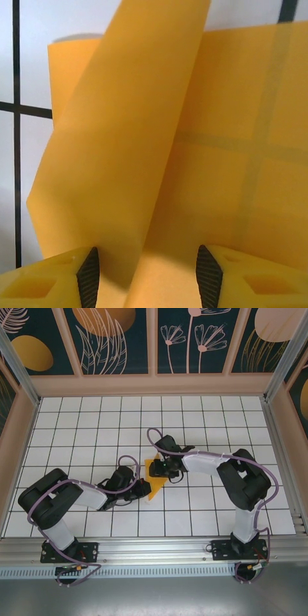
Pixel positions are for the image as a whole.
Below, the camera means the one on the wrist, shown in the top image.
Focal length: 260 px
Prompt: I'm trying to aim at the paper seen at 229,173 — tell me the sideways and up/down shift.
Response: right: 0.026 meters / up: 0.031 meters

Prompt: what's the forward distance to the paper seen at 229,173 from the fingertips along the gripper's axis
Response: 0.007 meters

